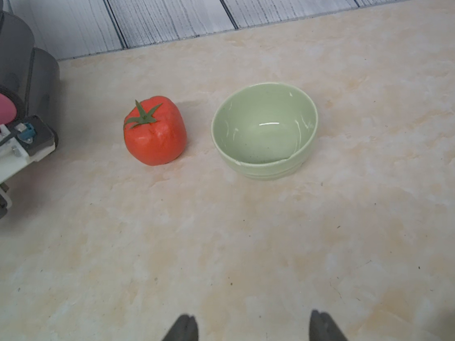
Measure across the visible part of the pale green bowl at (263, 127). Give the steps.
Physical span ≈ 11.2 cm
Opposite edges: (251, 177), (275, 82)
Apparent span = √((275 - 251)² + (177 - 82)²) = 98 px
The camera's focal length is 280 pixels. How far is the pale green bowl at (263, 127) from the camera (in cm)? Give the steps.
Distance from the camera = focal length · physical span / apparent span = 280 · 11.2 / 98 = 32.0 cm
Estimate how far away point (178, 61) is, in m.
0.481
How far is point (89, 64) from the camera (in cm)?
52.3
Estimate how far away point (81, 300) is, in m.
0.282
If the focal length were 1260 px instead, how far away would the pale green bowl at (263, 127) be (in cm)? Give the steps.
Distance from the camera = focal length · physical span / apparent span = 1260 · 11.2 / 98 = 144.0 cm
